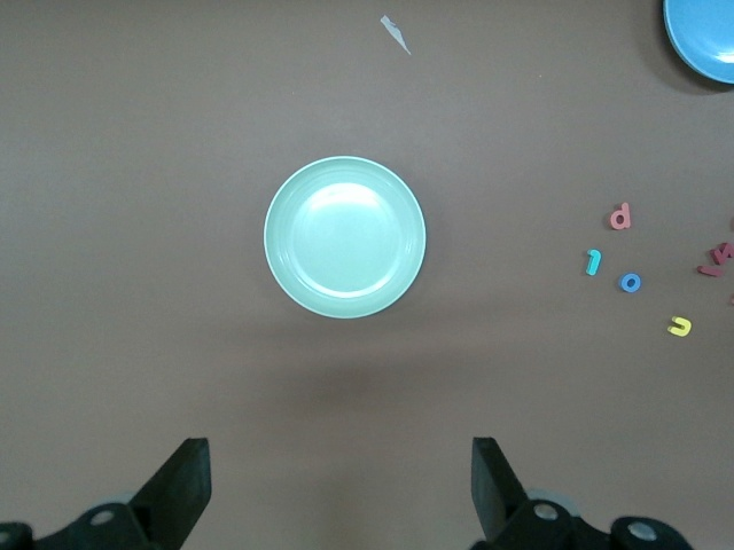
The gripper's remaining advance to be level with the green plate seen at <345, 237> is 40.6 cm.
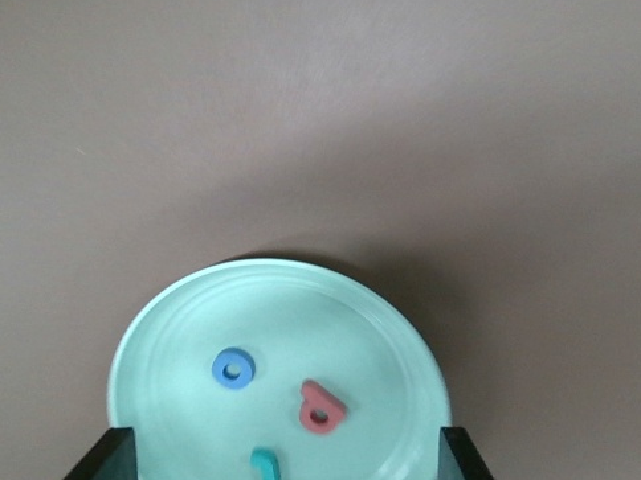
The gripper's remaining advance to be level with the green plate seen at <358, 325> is 13.0 cm.
